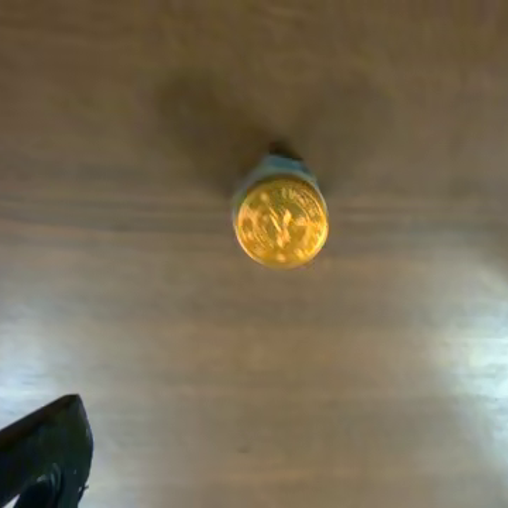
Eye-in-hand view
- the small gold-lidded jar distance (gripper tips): 4.4 inches.
